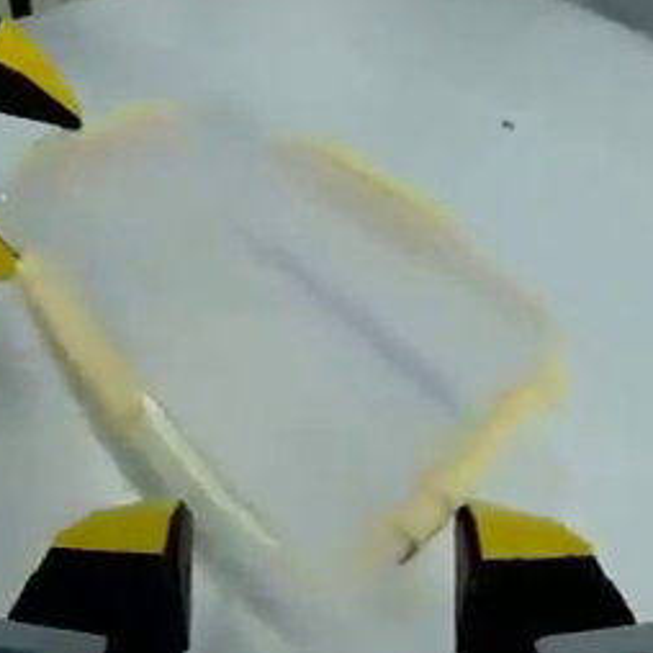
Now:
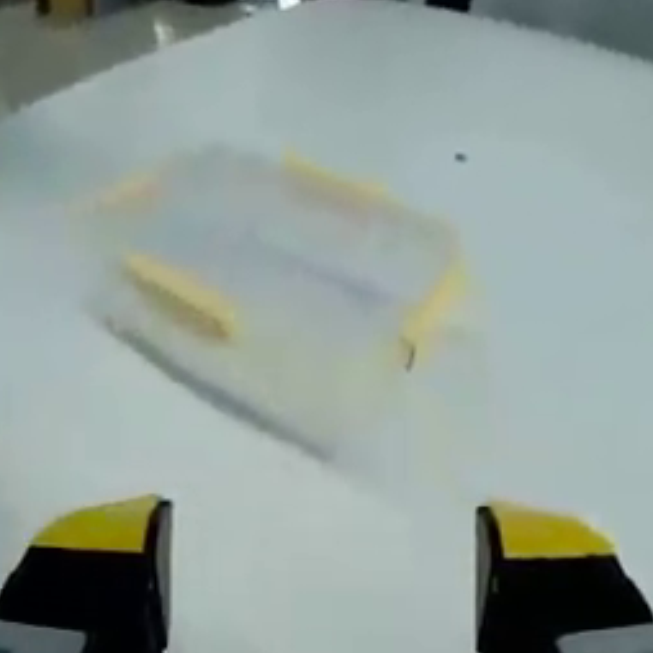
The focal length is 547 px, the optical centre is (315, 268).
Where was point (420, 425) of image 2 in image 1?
[374, 422]
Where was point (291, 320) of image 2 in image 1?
[262, 261]
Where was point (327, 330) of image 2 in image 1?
[300, 281]
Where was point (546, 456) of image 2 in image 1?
[522, 501]
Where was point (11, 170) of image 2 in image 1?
hidden
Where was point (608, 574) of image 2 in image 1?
on the gripper
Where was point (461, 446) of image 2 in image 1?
[418, 461]
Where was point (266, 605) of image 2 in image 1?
hidden
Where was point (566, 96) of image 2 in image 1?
[648, 96]
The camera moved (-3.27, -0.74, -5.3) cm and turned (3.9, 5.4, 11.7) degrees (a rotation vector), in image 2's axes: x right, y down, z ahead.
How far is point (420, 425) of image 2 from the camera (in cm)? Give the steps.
Same point in image 1: (374, 422)
Lens distortion: too large to triangulate
Depth ≈ 24.4 cm
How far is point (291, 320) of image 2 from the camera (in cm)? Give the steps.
Same point in image 1: (262, 261)
Lens distortion: small
Corrected for the turn = (262, 261) rotated by (-3.9, -5.4, -11.7) degrees = (213, 315)
Parallax in x = 213 - 291 = -78 px
Pixels from centre = 213 - 315 = -102 px
Depth = (focal length · move right - pixels from centre · move ahead) / parallax = (547 · (-3.27) - (-102) · (-5.3)) / (-78) = (-1788.69 - 540.6) / (-78) = -2329.29 / (-78) = 29.9 cm
